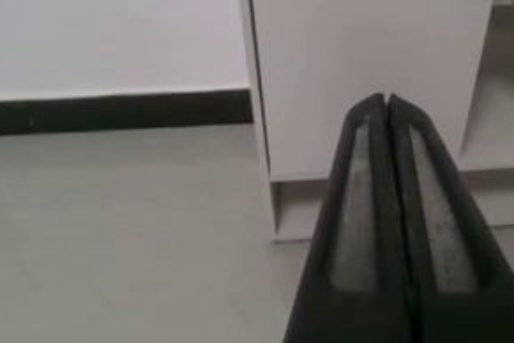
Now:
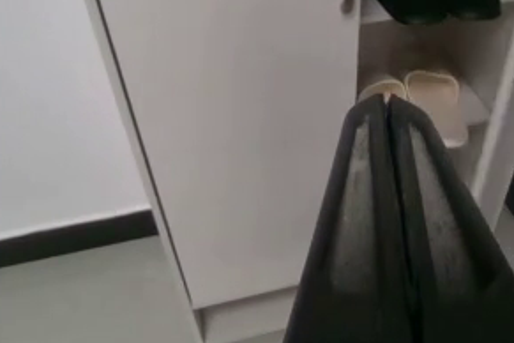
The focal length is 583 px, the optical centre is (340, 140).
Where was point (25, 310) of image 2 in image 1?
[93, 176]
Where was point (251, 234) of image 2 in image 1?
[354, 79]
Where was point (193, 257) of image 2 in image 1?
[282, 96]
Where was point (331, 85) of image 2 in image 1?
out of view
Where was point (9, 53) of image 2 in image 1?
out of view
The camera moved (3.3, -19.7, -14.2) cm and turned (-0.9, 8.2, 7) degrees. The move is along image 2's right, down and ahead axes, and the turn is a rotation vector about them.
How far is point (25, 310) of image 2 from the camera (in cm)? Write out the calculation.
Match in image 1: (93, 176)
Lens distortion: small
Without the rotation = (93, 176) rotated by (0.9, -8.2, -7) degrees = (-6, 207)
Disparity in y = 207 - 310 = -103 px
Pixels from centre = 207 - 140 = 67 px
Depth = (focal length · move down - pixels from centre · move ahead) / disparity = (583 · (-19.7) - 67 · (-14.2)) / (-103) = (-11485.1 - (-951.4)) / (-103) = -10533.7 / (-103) = 102.3 cm
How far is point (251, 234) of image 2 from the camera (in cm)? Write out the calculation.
Match in image 1: (354, 79)
Lens distortion: small
Without the rotation = (354, 79) rotated by (0.9, -8.2, -7) degrees = (262, 73)
Disparity in y = 73 - 234 = -161 px
Pixels from centre = 73 - 140 = -67 px
Depth = (focal length · move down - pixels from centre · move ahead) / disparity = (583 · (-19.7) - (-67) · (-14.2)) / (-161) = (-11485.1 - 951.4) / (-161) = -12436.5 / (-161) = 77.2 cm
